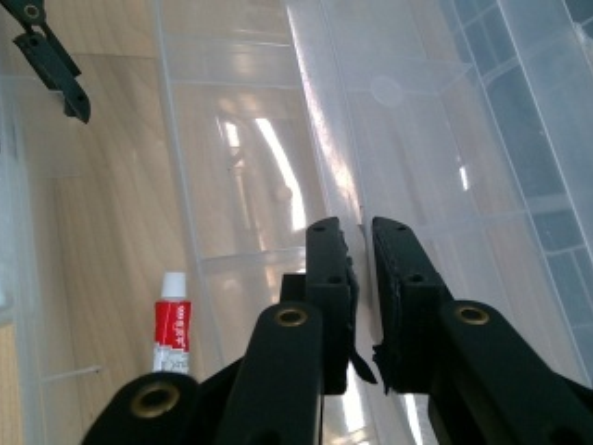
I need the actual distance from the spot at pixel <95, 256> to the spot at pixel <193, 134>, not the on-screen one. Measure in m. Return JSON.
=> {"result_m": 0.111}
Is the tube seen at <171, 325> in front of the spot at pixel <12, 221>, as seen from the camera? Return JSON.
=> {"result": false}
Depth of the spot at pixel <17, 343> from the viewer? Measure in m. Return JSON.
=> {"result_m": 0.149}
